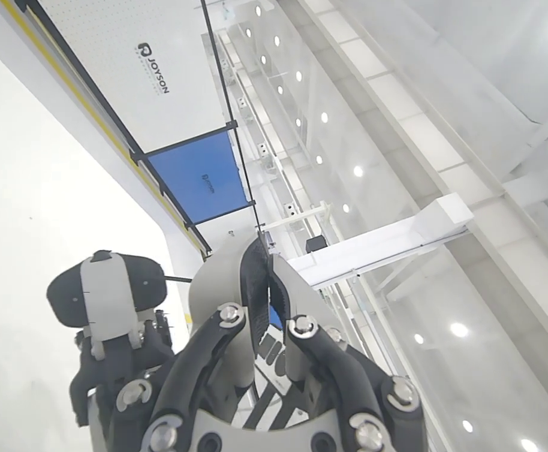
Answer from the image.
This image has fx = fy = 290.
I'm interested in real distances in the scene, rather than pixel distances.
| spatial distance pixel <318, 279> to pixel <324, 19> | 3.99 m |
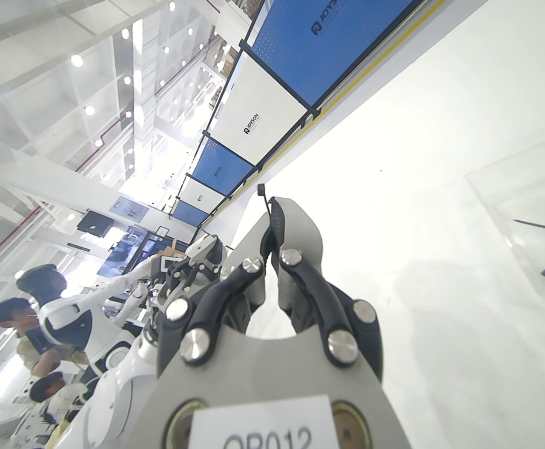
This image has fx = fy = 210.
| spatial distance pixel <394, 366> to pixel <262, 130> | 2.83 m |
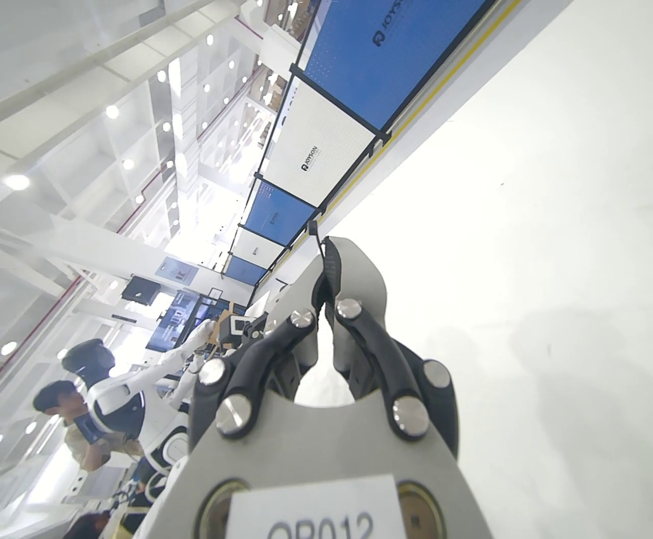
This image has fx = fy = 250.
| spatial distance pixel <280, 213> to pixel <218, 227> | 4.09 m |
